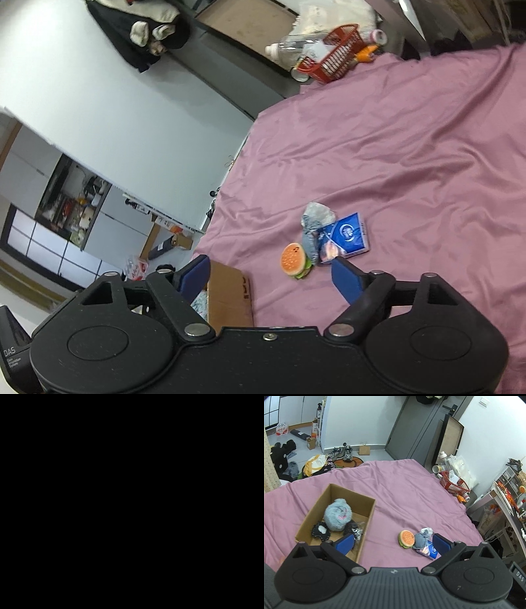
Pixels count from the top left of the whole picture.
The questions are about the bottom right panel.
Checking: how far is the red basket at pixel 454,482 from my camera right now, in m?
About 0.683m.
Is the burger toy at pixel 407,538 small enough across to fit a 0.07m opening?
yes
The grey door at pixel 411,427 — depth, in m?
Around 1.194m.
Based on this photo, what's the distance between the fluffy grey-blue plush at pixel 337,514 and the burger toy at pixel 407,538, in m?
Around 0.208m.
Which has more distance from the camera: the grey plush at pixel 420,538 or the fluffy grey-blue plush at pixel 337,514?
The grey plush.
